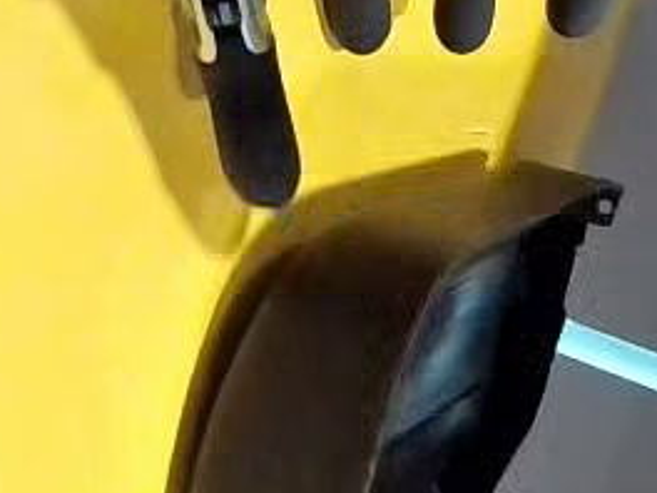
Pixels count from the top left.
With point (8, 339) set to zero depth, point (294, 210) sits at 60 mm.
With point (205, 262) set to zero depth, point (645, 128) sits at 557 mm.
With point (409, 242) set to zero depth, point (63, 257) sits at -58 mm.
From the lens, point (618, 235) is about 728 mm away.
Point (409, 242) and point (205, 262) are 52 mm apart.
